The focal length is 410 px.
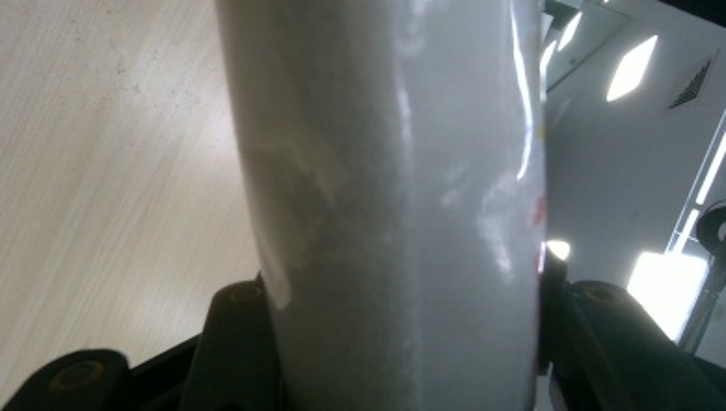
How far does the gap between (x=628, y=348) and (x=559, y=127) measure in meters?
3.200

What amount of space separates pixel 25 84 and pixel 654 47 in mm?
3026

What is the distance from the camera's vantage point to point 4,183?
0.519ft

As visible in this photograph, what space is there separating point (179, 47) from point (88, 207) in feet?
0.327

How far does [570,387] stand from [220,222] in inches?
14.25

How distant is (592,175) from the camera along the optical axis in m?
2.523

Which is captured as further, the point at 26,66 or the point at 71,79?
the point at 71,79

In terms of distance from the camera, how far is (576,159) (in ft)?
8.765

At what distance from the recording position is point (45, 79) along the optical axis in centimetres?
15.6

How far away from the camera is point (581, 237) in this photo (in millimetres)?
2501

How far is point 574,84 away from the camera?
2869 mm

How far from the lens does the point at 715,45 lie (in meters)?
2.028

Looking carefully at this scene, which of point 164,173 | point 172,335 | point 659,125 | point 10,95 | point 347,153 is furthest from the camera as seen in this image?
point 659,125

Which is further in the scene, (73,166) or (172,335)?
(172,335)

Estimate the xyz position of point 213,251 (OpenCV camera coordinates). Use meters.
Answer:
(-0.149, 0.046, 0.401)

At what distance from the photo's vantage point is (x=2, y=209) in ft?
0.532

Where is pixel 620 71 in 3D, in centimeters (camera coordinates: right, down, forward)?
(161.9, -84.3, 251.9)

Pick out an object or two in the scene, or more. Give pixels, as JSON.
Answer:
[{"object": "bag", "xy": [388, 181]}]
